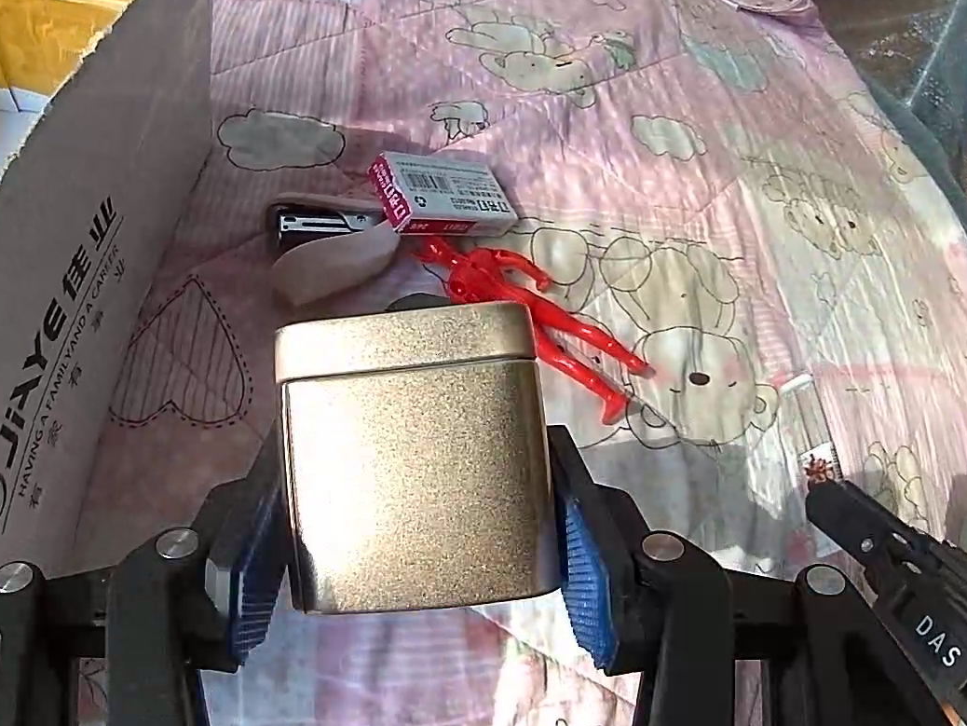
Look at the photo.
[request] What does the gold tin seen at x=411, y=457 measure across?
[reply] 4.5 centimeters
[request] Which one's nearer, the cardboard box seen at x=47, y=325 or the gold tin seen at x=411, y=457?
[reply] The gold tin
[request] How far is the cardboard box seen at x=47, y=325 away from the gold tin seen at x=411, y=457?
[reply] 11.3 centimeters
